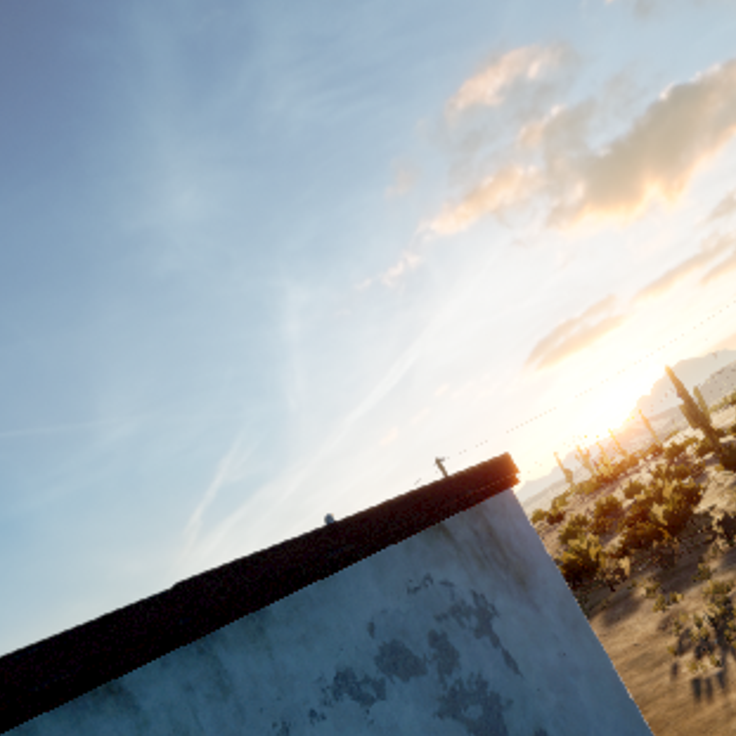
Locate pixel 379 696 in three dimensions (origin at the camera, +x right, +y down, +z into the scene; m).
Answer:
(0.07, 1.83, 3.95)

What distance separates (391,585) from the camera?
4.47 m

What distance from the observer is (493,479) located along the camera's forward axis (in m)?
5.61

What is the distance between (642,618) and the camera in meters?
21.8

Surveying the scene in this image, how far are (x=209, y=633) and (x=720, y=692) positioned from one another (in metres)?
12.8

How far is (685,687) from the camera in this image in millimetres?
14138

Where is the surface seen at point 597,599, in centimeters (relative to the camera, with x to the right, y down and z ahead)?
(912, 938, 2853)

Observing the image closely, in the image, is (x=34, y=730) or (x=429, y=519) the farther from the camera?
(x=429, y=519)

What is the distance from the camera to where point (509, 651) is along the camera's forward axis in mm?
4794

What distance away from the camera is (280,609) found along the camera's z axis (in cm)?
389

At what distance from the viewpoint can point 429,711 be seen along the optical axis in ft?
13.5

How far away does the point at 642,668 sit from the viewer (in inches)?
667

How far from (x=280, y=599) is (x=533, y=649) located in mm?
2036

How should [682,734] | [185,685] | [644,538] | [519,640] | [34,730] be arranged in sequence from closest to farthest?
[34,730]
[185,685]
[519,640]
[682,734]
[644,538]

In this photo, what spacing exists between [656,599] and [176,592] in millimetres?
21121

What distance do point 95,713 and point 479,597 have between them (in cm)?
264

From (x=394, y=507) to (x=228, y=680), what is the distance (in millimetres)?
1618

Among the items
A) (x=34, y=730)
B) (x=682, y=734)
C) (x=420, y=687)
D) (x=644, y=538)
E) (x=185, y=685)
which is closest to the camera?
(x=34, y=730)

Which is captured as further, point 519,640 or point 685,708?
point 685,708

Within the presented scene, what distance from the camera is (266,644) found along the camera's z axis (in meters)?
3.72

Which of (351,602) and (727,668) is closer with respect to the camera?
(351,602)

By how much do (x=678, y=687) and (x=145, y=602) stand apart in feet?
46.9

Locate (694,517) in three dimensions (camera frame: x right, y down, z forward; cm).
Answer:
(1535, 724, 3397)
